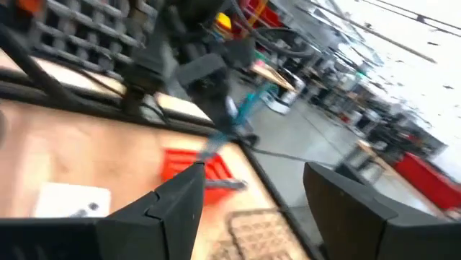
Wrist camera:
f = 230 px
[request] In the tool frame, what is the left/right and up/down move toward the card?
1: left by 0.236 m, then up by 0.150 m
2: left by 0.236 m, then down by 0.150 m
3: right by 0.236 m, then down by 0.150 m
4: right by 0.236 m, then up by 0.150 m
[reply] 2
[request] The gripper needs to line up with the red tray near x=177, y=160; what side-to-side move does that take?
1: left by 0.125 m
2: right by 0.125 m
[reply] 1
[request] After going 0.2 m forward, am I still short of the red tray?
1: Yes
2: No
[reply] 1
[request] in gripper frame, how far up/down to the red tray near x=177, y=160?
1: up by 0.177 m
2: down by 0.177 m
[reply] 2
